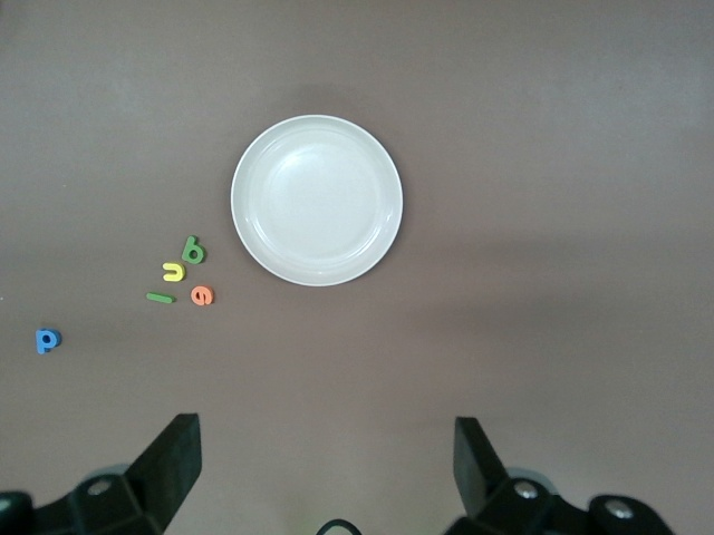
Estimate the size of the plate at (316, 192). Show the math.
Actual span: about 19.7 cm
Opposite edges: (231, 200), (402, 200)
Span in the image = 402 - 231 = 171 px
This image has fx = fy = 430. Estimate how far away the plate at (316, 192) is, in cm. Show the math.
Depth = focal length * actual span / span in the image = 430 * 19.7 / 171 = 49.5 cm
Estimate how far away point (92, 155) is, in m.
0.503
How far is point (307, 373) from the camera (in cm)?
58.1
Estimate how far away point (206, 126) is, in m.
0.499
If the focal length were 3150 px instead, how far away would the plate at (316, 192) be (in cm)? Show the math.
Depth = focal length * actual span / span in the image = 3150 * 19.7 / 171 = 362.9 cm
